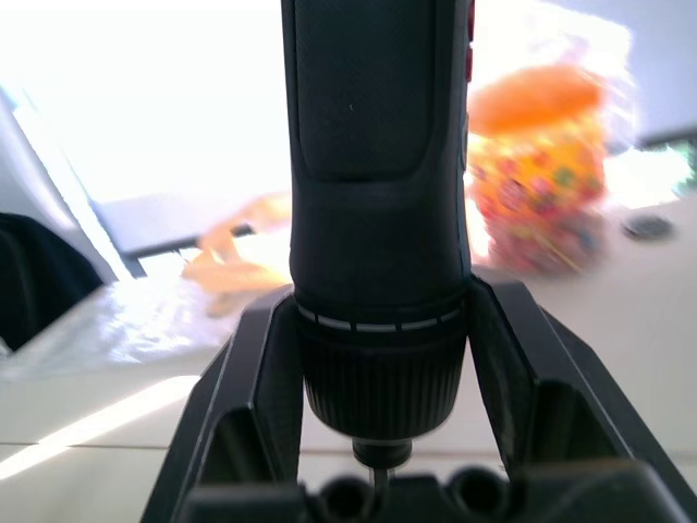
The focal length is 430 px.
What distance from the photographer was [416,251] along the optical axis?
76 mm

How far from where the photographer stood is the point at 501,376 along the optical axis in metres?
0.070

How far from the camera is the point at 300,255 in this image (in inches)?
3.34

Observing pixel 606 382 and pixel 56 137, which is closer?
pixel 606 382

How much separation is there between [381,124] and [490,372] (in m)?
0.047

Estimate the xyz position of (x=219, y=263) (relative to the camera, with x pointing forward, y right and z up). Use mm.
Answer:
(549, -167, -6)

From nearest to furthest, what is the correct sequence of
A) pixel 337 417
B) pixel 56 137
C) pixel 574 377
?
1. pixel 574 377
2. pixel 337 417
3. pixel 56 137

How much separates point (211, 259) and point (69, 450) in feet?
0.864

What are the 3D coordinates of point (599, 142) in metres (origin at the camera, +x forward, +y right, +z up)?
(0.404, 0.242, 0.112)

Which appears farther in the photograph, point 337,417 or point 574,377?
point 337,417

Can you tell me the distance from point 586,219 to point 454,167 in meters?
0.422

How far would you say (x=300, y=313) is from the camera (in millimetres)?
88

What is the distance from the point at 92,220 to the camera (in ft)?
3.460

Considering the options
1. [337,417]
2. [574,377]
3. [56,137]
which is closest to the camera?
[574,377]

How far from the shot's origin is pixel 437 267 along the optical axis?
0.078m

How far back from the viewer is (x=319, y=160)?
76 mm

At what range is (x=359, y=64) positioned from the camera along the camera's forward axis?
69 mm

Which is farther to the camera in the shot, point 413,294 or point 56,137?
point 56,137

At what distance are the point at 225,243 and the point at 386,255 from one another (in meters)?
0.607

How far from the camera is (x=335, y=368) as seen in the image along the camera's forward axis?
85 mm

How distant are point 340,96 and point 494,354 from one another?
0.051 m

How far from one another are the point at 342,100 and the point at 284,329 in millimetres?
43

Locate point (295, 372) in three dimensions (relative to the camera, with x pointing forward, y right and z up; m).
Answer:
(0.085, -0.011, -0.023)
